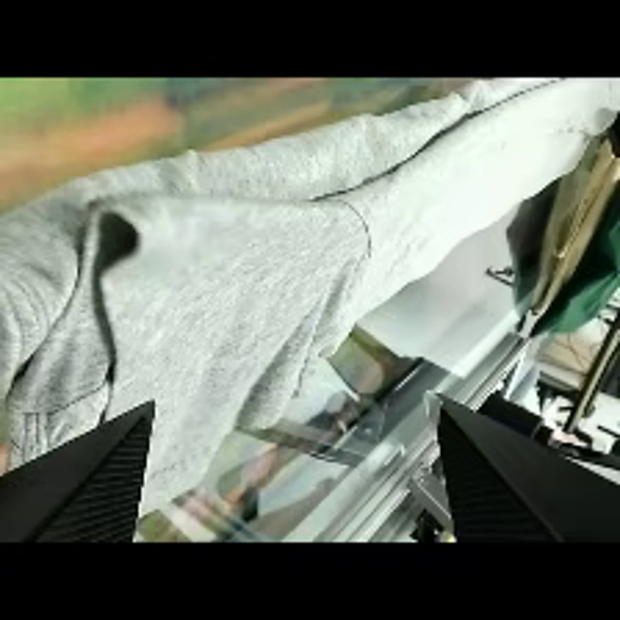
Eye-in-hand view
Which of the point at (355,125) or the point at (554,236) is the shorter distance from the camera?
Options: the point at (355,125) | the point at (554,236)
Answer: the point at (355,125)
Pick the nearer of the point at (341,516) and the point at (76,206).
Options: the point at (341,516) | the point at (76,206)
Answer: the point at (76,206)
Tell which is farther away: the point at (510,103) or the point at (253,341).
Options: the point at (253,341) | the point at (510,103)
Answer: the point at (510,103)
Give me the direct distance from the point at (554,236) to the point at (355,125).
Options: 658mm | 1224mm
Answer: 658mm
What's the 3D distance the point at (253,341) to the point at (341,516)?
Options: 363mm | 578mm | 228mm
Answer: 363mm
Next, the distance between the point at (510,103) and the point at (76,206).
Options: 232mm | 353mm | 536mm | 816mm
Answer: 353mm
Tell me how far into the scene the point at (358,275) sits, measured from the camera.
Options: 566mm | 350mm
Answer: 350mm
